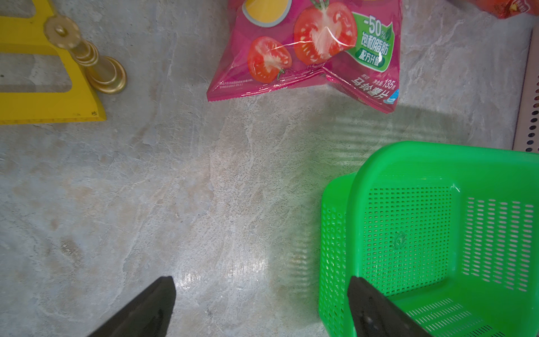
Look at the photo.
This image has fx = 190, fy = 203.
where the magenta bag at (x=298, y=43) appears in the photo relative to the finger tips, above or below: Above
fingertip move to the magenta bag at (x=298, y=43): Right by 0.03 meters, up by 0.11 meters and forward by 0.12 meters
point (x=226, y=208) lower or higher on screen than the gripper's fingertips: Higher
